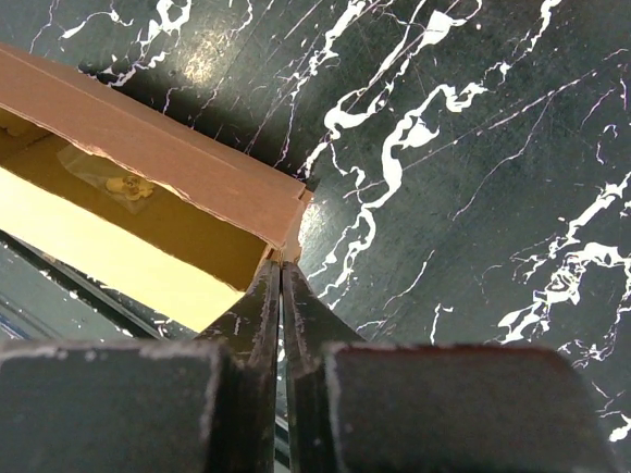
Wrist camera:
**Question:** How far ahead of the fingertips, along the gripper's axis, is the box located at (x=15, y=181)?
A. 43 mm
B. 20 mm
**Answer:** A. 43 mm

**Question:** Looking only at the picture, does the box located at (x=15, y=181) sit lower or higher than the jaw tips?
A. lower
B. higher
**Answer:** B. higher

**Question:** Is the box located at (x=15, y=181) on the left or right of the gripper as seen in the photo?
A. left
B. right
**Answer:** A. left

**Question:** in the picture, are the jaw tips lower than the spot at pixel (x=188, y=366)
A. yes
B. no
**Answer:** B. no

